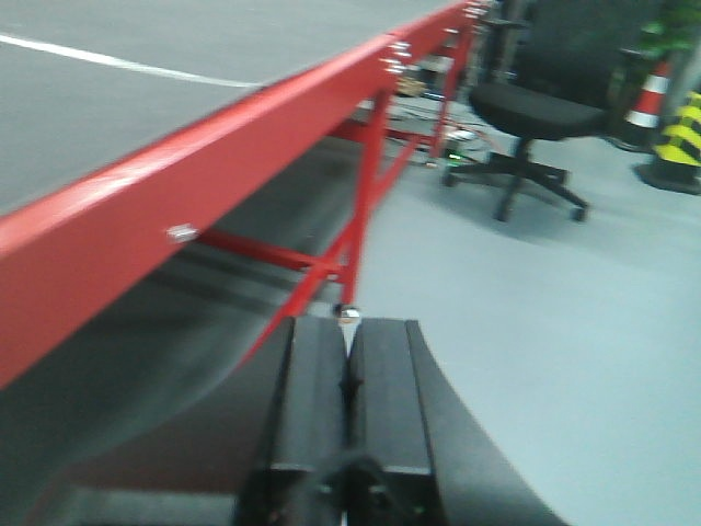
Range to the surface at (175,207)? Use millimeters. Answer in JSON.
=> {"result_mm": 467}
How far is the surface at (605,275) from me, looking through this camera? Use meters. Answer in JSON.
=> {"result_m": 1.896}
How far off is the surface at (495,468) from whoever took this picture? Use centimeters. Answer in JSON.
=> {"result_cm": 7.7}
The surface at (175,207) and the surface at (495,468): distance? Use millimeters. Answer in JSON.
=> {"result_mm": 427}
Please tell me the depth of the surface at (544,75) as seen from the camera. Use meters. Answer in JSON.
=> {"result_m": 2.303}
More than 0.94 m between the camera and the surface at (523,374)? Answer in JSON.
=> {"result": true}
